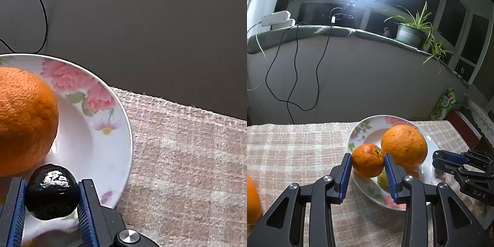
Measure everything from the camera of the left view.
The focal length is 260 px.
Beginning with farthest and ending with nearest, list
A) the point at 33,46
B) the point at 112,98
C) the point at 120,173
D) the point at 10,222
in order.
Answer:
the point at 33,46 → the point at 112,98 → the point at 120,173 → the point at 10,222

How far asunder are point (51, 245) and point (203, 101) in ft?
1.740

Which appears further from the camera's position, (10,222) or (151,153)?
(151,153)

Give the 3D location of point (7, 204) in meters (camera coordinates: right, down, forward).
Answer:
(-0.042, 0.031, 0.090)

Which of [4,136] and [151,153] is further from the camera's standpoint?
[151,153]

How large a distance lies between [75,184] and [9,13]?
0.508 metres

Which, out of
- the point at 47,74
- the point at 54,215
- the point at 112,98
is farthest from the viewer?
the point at 47,74

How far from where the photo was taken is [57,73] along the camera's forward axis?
204 millimetres

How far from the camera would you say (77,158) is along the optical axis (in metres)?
0.169

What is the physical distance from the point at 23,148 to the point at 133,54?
438 millimetres

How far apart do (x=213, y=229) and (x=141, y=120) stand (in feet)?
0.343

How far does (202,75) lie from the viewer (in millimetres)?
540

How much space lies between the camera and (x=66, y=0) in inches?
18.37

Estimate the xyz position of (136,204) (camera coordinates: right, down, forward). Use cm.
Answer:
(1.0, 5.2, 16.8)

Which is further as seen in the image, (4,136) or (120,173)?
(120,173)

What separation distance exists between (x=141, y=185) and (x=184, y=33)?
0.386 meters

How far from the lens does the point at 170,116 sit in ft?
0.748

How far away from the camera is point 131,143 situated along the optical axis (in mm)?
156

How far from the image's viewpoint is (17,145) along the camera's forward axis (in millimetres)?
128

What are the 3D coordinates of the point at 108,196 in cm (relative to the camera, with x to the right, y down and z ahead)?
(-0.6, 3.8, 13.4)

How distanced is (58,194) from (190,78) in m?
0.493

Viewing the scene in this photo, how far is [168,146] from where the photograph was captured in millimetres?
205

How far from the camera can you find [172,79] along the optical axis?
0.560 m
